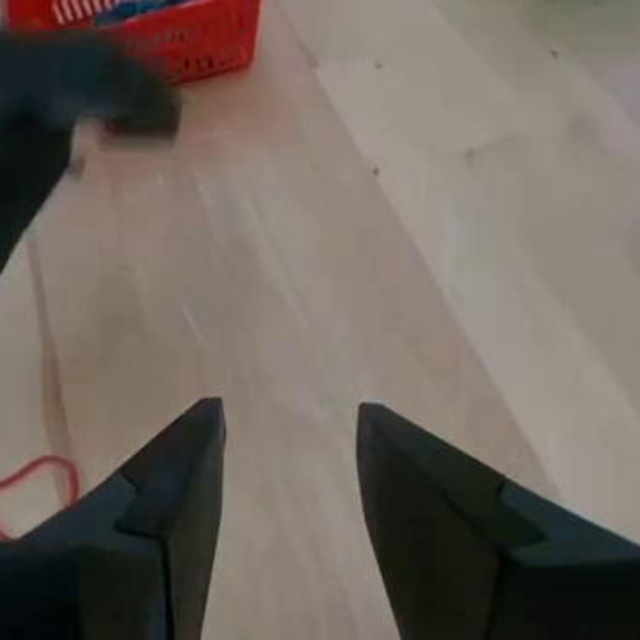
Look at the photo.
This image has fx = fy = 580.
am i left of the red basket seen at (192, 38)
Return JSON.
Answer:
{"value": false}
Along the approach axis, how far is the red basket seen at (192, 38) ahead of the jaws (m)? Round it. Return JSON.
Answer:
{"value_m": 0.28}
